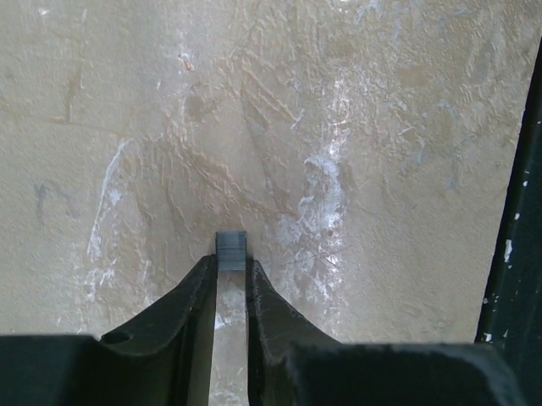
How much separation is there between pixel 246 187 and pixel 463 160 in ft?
0.29

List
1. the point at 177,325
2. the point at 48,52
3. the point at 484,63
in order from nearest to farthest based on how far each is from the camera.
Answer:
the point at 177,325 < the point at 48,52 < the point at 484,63

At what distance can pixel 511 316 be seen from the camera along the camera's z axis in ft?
0.56

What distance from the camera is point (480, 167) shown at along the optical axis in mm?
154

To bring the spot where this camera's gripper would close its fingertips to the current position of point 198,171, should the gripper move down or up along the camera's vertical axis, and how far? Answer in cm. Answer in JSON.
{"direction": "up", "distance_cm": 3.8}

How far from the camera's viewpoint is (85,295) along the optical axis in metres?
0.15

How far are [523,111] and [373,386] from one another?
16.0cm

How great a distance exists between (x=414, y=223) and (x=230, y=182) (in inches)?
3.13

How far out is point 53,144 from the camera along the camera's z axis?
0.429ft

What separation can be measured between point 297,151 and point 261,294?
6.3 centimetres

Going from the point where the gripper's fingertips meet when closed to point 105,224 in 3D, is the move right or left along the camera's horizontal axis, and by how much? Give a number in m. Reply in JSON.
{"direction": "left", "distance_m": 0.049}

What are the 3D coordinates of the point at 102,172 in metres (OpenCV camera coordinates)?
(-0.065, -0.012, 0.135)

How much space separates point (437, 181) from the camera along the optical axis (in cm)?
15.3

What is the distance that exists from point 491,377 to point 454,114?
0.14 metres

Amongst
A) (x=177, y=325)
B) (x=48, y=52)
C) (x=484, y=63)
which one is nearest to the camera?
(x=177, y=325)

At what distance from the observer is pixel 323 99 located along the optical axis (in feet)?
0.46

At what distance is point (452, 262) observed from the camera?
0.537 feet

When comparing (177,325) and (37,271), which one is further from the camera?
(37,271)

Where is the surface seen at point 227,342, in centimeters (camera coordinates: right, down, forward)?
(-2.0, 6.2, 16.0)

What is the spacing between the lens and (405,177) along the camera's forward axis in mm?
151

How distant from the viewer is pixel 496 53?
0.469 feet

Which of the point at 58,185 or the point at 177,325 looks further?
the point at 58,185

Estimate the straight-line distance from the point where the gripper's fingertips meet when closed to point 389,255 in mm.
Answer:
68

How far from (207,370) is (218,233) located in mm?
56

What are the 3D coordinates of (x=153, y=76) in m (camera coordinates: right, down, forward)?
(-0.043, -0.046, 0.129)

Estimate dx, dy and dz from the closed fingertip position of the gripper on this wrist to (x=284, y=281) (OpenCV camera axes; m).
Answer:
(0.022, 0.008, 0.009)
